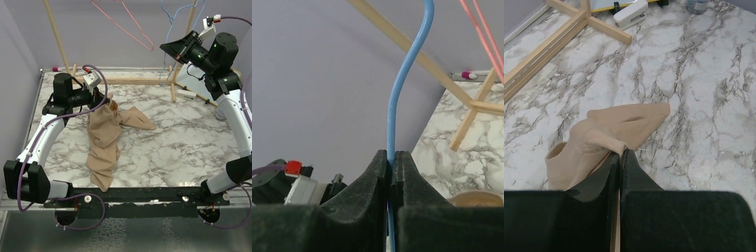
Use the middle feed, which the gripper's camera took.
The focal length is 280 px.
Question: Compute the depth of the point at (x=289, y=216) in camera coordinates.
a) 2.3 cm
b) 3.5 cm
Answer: b)

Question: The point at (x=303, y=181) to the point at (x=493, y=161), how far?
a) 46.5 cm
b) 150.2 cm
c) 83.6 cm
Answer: a)

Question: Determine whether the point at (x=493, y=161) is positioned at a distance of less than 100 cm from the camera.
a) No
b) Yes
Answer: b)

